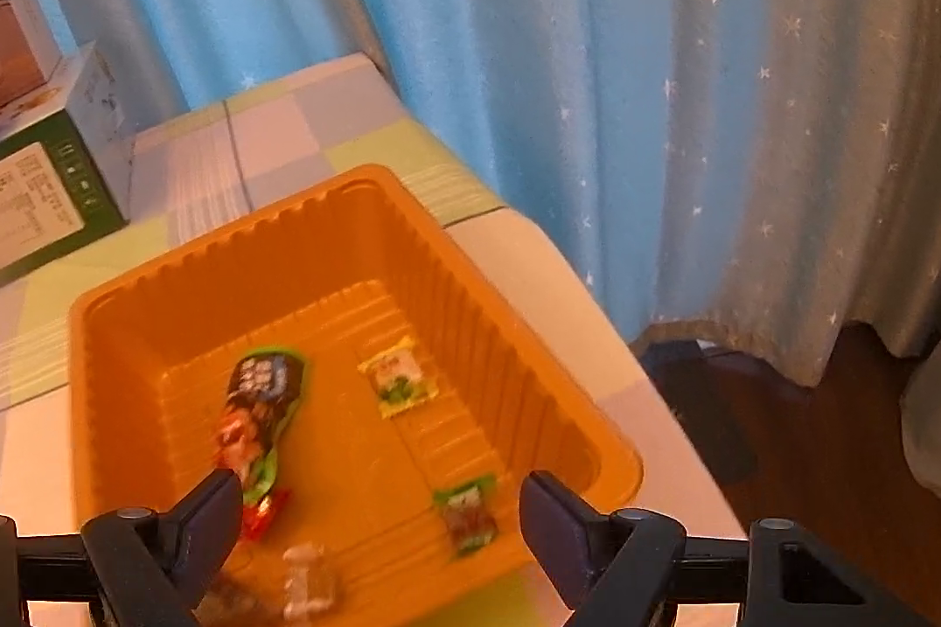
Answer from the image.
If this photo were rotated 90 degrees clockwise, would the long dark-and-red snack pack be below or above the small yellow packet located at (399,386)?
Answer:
Above
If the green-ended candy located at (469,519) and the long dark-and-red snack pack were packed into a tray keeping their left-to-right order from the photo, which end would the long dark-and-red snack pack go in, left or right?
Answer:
Left
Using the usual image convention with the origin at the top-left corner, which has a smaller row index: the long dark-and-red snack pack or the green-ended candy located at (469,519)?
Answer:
The long dark-and-red snack pack
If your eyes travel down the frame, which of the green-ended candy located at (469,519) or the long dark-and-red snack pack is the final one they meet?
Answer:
The green-ended candy
